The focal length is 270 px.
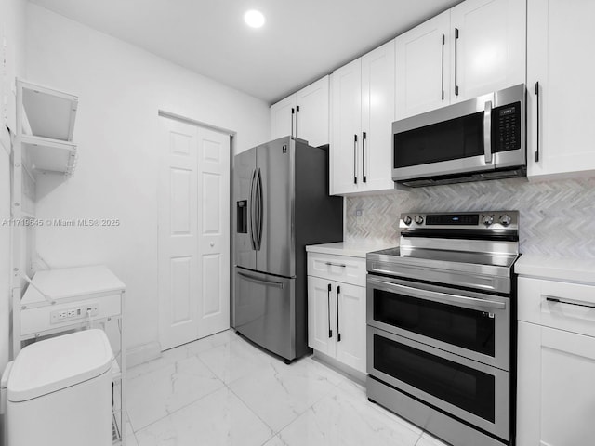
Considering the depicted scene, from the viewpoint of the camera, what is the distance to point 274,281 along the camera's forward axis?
2389 mm

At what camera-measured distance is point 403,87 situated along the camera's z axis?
202 cm

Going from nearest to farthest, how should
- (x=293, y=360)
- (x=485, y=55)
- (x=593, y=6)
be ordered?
(x=593, y=6) < (x=485, y=55) < (x=293, y=360)

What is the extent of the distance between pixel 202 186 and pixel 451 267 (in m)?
2.35

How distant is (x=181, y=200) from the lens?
2.66m

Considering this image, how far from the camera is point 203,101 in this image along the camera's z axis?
107 inches

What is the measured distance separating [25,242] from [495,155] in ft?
9.08

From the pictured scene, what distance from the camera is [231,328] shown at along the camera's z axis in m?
3.04

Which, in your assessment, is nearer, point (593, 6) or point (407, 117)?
point (593, 6)

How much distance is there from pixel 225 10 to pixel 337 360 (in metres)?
2.76

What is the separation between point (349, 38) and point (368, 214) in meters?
1.49

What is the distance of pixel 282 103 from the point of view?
3.14 m

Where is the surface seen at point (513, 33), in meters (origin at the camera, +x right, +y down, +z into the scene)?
(1.24, -1.09, 1.55)

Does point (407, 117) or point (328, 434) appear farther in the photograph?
point (407, 117)

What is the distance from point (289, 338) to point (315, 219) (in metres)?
1.05

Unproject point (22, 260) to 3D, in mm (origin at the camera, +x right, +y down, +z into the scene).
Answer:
(-1485, 204, 1459)

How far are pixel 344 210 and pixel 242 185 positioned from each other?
1.08 metres

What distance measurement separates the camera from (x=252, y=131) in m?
3.14

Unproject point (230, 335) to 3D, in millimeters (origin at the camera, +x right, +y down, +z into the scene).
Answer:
(-717, 1202, 2871)

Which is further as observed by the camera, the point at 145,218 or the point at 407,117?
the point at 145,218

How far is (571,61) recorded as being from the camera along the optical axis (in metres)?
1.38

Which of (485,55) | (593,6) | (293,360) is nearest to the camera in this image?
(593,6)

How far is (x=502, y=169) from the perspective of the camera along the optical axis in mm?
1586
